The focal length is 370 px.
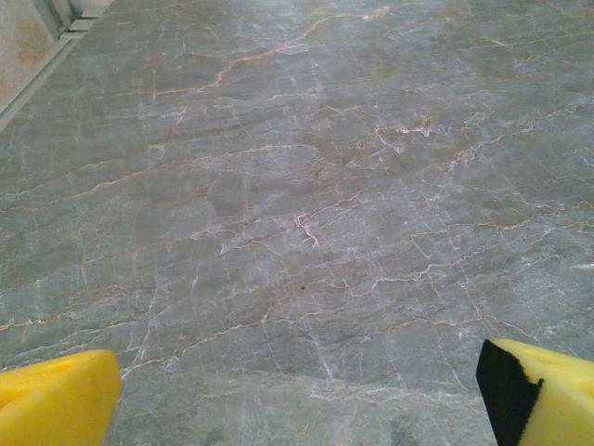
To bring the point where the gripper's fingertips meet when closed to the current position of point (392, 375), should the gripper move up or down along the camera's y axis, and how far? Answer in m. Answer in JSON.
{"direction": "down", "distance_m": 0.028}

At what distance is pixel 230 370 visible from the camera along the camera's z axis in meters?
0.154

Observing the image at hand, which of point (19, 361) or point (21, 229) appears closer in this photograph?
point (19, 361)

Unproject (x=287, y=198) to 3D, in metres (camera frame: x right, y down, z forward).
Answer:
(-0.003, -0.015, 0.209)

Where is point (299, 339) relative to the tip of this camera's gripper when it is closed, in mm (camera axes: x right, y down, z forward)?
(2, 16, 67)

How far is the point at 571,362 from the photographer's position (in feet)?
0.246

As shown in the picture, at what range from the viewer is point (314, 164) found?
225 millimetres

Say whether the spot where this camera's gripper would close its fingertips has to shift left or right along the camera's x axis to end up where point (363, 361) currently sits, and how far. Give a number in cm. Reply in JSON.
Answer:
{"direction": "right", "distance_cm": 2.9}

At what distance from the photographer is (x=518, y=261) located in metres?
0.178

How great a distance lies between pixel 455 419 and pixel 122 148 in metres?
0.240

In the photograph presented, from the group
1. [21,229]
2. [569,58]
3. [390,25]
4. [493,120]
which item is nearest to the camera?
[21,229]

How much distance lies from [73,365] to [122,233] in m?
0.129

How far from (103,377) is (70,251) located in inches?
5.16

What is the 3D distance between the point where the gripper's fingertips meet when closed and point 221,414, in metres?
0.071

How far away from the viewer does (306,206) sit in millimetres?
205

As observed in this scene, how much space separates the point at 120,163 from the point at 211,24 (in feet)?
0.620

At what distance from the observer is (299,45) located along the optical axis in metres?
0.312

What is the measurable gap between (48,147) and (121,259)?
12.0 centimetres

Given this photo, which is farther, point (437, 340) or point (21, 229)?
point (21, 229)

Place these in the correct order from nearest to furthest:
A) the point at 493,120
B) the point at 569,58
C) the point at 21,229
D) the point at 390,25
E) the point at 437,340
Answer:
the point at 437,340 → the point at 21,229 → the point at 493,120 → the point at 569,58 → the point at 390,25

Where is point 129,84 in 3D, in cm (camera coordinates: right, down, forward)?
(-13.0, -11.1, 28.9)

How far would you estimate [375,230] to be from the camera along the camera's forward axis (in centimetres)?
19.3

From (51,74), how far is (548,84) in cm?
39.1

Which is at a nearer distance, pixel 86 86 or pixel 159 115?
pixel 159 115

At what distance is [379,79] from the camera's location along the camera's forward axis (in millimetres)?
276

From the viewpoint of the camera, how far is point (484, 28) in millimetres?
315

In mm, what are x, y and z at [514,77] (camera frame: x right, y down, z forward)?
(165, -109, 269)
